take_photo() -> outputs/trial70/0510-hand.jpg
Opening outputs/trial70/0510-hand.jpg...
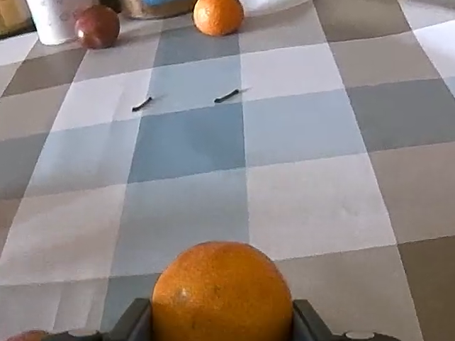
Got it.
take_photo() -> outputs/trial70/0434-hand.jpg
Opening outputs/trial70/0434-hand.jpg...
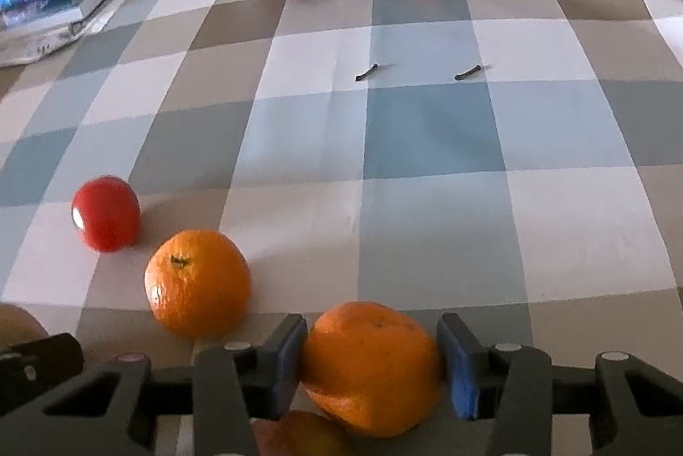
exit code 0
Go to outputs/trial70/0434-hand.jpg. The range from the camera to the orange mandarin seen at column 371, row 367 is 0.115 m.
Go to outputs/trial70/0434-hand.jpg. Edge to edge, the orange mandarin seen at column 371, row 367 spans 0.038 m.
